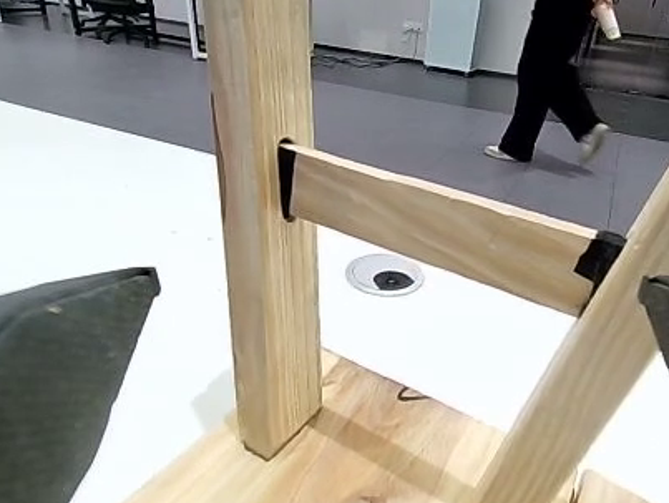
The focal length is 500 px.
(1) Camera distance of the point at 384,273?
Solution: 37 centimetres
(2) I'd like to know which is nearer the camera: the point at 664,482 or the point at 62,195.
Solution: the point at 664,482
(3) The point at 288,417 is less than 48 centimetres from camera, true? (Y/N)
Solution: Y
